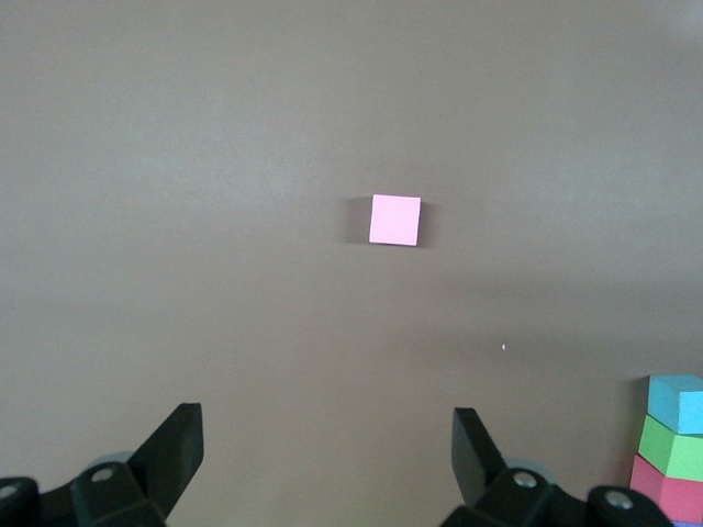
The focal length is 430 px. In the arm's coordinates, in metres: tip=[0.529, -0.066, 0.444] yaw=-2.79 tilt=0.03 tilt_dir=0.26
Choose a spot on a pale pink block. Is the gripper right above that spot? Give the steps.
Pale pink block: at (393, 213)
Going straight down, the gripper lands at: (359, 284)
Error right in the picture ~ 0.048 m
Error up in the picture ~ 0.098 m
Picture right, in the arm's axes = (cos(yaw), sin(yaw)) = (cos(-2.79), sin(-2.79)) = (-0.939, -0.344)
Picture up, in the arm's axes = (-sin(yaw), cos(yaw)) = (0.344, -0.939)
Move = error right * picture right + error up * picture up = 0.048 * (-0.939, -0.344) + 0.098 * (0.344, -0.939) = (-0.011, -0.109) m
Goal = tip + move = (0.529, -0.066) + (-0.011, -0.109) = (0.518, -0.175) m
Distance to move = sqrt((-0.011)**2 + (-0.109)**2) = 0.110 m
Lined up (within 0.02 m)? 0.110 >= 0.02, so no
